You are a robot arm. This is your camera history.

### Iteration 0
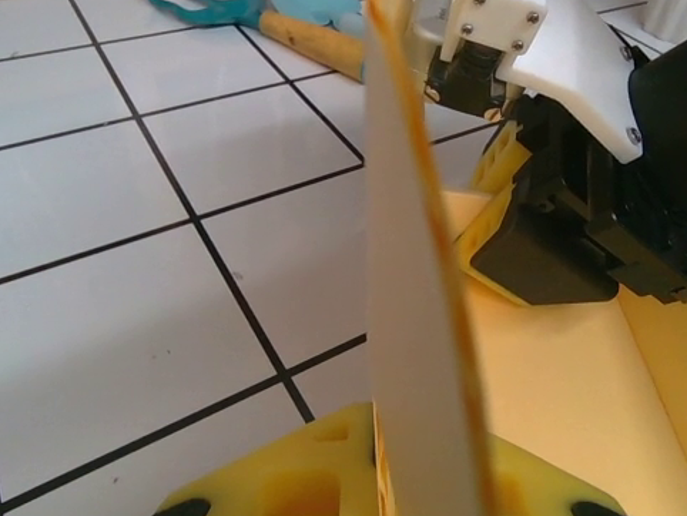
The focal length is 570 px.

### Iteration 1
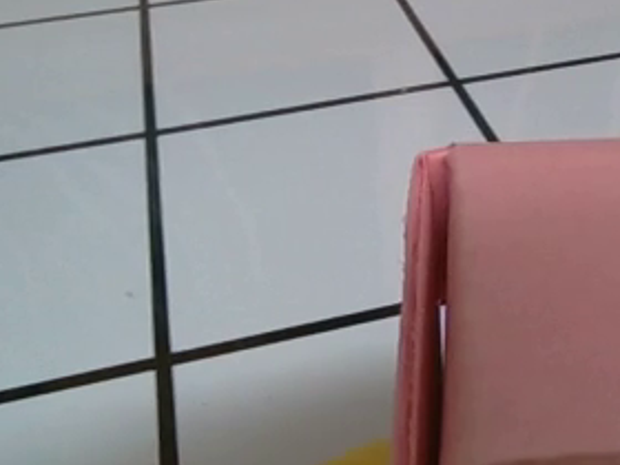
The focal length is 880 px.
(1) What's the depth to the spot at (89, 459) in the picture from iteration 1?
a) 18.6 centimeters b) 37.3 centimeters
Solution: a) 18.6 centimeters
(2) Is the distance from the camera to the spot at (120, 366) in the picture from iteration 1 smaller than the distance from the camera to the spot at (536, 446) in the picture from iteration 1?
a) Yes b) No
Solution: b) No
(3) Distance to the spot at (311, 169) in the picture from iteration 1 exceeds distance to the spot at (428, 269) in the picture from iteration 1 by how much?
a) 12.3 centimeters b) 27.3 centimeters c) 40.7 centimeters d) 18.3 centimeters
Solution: d) 18.3 centimeters
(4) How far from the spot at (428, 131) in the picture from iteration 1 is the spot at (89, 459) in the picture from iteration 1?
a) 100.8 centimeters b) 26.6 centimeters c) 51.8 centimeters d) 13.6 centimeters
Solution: d) 13.6 centimeters
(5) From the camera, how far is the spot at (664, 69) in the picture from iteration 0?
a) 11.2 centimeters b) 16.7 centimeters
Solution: b) 16.7 centimeters
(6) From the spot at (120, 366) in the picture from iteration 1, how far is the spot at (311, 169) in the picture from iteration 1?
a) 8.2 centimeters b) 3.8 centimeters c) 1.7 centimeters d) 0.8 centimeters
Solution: a) 8.2 centimeters
